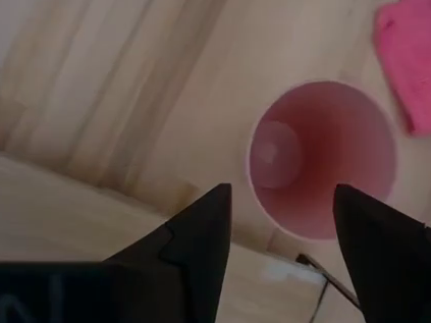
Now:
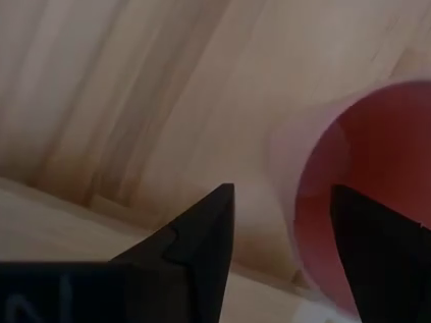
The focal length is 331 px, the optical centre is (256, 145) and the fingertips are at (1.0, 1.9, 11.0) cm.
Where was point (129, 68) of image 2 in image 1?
[133, 90]
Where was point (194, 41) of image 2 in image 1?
[182, 68]
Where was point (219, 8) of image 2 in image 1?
[202, 43]
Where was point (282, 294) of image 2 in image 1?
[252, 254]
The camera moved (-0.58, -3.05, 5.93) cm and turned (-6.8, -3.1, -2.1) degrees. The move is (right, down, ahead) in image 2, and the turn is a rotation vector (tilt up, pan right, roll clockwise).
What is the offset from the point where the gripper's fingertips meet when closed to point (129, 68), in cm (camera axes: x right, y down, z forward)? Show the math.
In image 1: (133, 90)
Lens distortion: small
Corrected for the turn = (133, 90) rotated by (6.8, 3.1, 2.1) degrees = (153, 46)
Shift in x = 153 - 129 = 24 px
Pixels from centre = 153 - 256 = -103 px
Depth = (focal length × move right - pixels from centre × move ahead) / shift = (331 × (-0.58) - (-103) × 5.93) / 24 = (-191.98 - (-610.79)) / 24 = 418.81 / 24 = 17.5 cm
Right of the camera = (x - centre x) × depth / focal length = (129 - 256) × 17.5 / 331 = -6.7 cm
Down from the camera = (y - centre y) × depth / focal length = (68 - 145) × 17.5 / 331 = -4.1 cm
Offset = (right, down, depth) - fingertips = (-6.7, -4.1, 17.5) - (1.0, 1.9, 11.0) = (-7.7, -6.0, 6.5) cm
Between the fingers? no
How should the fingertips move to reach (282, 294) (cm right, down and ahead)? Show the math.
In image 1: (252, 254)
Lens distortion: small
Corrected for the turn = (252, 254) rotated by (6.8, 3.1, 2.1) degrees = (267, 212)
Shift in y = 212 - 294 = -82 px
Pixels from centre = 212 - 145 = 67 px
Depth = (focal length × move down - pixels from centre × move ahead) / shift = (331 × (-3.05) - 67 × 5.93) / (-82) = (-1009.55 - 397.31) / (-82) = -1406.86 / (-82) = 17.2 cm
Right of the camera = (x - centre x) × depth / focal length = (282 - 256) × 17.2 / 331 = 1.4 cm
Down from the camera = (y - centre y) × depth / focal length = (294 - 145) × 17.2 / 331 = 7.7 cm
Offset = (right, down, depth) - fingertips = (1.4, 7.7, 17.2) - (1.0, 1.9, 11.0) = (0.4, 5.8, 6.2) cm
Between the fingers? no
